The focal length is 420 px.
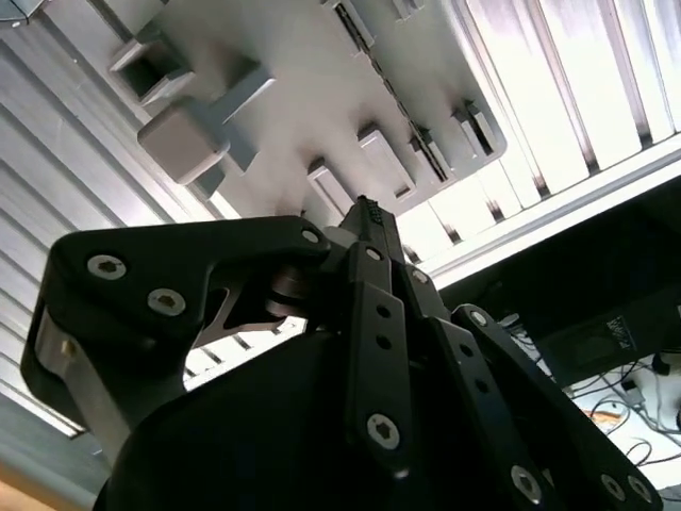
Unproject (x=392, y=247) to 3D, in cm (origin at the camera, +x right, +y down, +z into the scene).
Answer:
(1.8, -0.2, 14.1)

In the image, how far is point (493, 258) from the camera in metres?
0.372

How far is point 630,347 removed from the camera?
1057mm

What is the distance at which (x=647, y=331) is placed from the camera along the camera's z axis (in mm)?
1027

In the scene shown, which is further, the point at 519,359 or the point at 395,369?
the point at 519,359

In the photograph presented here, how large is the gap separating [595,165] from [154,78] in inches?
13.07

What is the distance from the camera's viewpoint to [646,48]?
0.921ft

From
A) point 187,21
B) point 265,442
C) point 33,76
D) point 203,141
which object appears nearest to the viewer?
point 265,442

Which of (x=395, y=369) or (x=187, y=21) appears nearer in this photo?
(x=395, y=369)

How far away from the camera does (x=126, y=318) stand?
0.070 m

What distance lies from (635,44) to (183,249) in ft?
1.083

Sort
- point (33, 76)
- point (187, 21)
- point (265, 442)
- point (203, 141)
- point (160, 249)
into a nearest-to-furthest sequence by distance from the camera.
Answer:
point (265, 442), point (160, 249), point (203, 141), point (187, 21), point (33, 76)

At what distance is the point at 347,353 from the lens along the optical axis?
81 mm

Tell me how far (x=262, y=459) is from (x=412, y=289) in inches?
2.80

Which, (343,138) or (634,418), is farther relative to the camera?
(634,418)

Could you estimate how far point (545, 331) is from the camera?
107.5 centimetres

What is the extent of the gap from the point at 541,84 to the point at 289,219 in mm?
260

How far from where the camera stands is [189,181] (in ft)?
0.624

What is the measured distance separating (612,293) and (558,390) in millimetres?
1131

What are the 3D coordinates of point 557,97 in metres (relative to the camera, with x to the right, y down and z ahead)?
(0.156, -0.111, 0.299)

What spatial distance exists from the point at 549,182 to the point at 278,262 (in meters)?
0.298

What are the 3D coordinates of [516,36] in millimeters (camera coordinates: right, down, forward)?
(119, -144, 279)

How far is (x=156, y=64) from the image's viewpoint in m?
0.281
